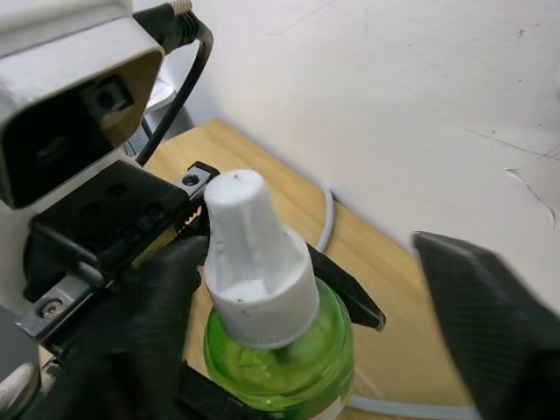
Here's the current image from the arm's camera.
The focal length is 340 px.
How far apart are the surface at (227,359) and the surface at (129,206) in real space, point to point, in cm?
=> My estimate is 6.2 cm.
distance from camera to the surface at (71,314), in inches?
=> I'd estimate 3.9 in.
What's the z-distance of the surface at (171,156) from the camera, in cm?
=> The depth is 55.7 cm.
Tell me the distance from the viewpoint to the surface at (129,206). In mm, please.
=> I'd estimate 117 mm.
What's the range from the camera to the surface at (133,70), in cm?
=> Its depth is about 8.7 cm.
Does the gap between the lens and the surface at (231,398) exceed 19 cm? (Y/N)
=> N
